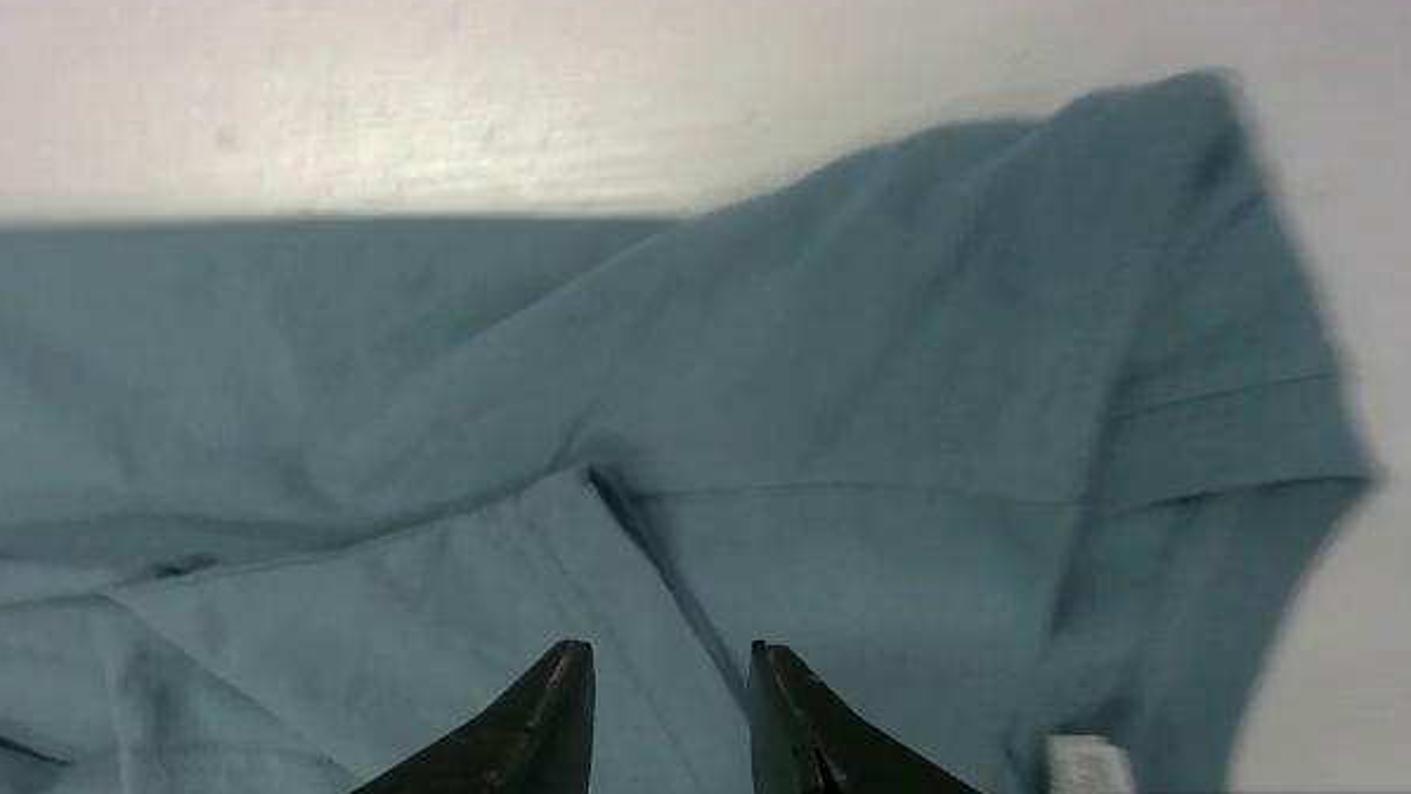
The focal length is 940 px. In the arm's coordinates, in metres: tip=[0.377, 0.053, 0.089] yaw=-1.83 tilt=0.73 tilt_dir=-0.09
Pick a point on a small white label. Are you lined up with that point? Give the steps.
Small white label: pixel (1083, 778)
Going straight down, the gripper lands at: (719, 578)
Error right in the image ≈ 0.083 m
Error up in the image ≈ -0.044 m
Image right, in the arm's axes = (cos(yaw), sin(yaw)) = (cos(-1.83), sin(-1.83)) = (-0.256, -0.967)
Image up, in the arm's axes = (-sin(yaw), cos(yaw)) = (0.967, -0.256)
Move = error right * image right + error up * image up = 0.083 * (-0.256, -0.967) + (-0.044) * (0.967, -0.256) = (-0.064, -0.069) m
Target = tip + move = (0.377, 0.053) + (-0.064, -0.069) = (0.313, -0.016) m
Distance to move = sqrt((-0.064)^2 + (-0.069)^2) = 0.094 m
Lined up (within 0.02 m)? 0.094 >= 0.02, so no
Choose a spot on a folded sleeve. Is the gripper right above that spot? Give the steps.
Folded sleeve: pixel (984, 398)
Going straight down, the gripper lands at: (719, 578)
Error right in the image ≈ 0.057 m
Error up in the image ≈ 0.041 m
Image right, in the arm's axes = (cos(yaw), sin(yaw)) = (cos(-1.83), sin(-1.83)) = (-0.256, -0.967)
Image up, in the arm's axes = (-sin(yaw), cos(yaw)) = (0.967, -0.256)
Move = error right * image right + error up * image up = 0.057 * (-0.256, -0.967) + 0.041 * (0.967, -0.256) = (0.025, -0.066) m
Target = tip + move = (0.377, 0.053) + (0.025, -0.066) = (0.402, -0.013) m
Distance to move = sqrt(0.025^2 + (-0.066)^2) = 0.071 m
Lined up (within 0.02 m)? 0.071 >= 0.02, so no
